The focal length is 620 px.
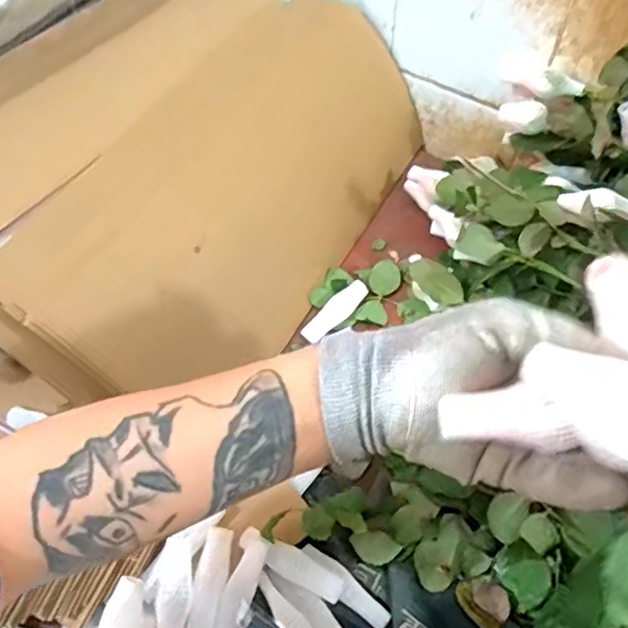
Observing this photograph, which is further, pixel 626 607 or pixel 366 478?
pixel 366 478

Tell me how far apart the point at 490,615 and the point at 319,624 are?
0.137m

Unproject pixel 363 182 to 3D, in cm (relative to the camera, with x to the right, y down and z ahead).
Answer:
(6.4, -17.2, 80.2)

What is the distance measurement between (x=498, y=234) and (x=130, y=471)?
0.493 metres

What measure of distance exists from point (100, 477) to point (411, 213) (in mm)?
575

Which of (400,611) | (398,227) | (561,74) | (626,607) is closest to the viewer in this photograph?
(626,607)

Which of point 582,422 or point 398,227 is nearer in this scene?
point 582,422

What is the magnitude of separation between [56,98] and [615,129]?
0.626 meters

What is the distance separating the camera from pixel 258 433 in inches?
11.60

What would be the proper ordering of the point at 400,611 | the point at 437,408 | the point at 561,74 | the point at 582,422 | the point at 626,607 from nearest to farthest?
the point at 626,607 < the point at 582,422 < the point at 437,408 < the point at 400,611 < the point at 561,74

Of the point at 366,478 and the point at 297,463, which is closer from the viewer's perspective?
the point at 297,463

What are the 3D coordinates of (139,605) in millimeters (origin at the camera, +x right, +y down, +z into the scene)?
(-135, 225, 476)

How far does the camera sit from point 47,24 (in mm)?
766

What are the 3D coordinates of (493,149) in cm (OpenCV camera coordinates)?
(24.1, -22.1, 82.6)

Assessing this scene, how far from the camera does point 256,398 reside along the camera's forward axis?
0.968 ft

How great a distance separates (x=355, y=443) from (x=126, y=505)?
112mm

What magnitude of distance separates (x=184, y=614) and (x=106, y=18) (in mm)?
684

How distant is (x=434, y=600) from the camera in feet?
1.615

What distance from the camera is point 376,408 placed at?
0.935ft

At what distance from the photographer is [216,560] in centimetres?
50.4

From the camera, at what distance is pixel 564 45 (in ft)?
2.216

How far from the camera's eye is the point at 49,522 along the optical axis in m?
0.284

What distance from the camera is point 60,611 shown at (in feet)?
1.582
